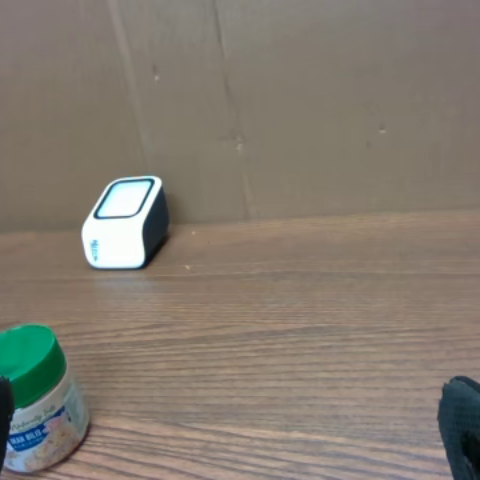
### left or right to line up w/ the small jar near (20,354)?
Left, no doubt.

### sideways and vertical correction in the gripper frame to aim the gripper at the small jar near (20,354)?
Go 14.8 cm left and 12.3 cm down.

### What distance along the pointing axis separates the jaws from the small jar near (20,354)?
Approximately 16.2 cm.

